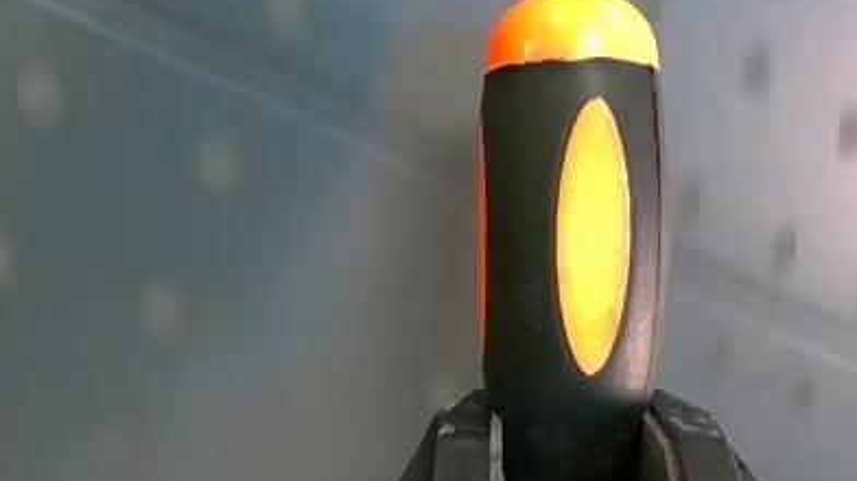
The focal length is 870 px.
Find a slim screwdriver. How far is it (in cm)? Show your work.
Position in the image: (567, 283)
Edge pixels: (484, 358), (653, 356)
Apparent size = √((653 - 484)² + (358 - 356)²) = 169 px
Physical size ≈ 2.2 cm
Depth = focal length × physical size / apparent size = 870 × 2.2 / 169 = 11.3 cm
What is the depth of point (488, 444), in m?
0.106
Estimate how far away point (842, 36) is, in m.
0.151
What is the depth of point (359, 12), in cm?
12.6
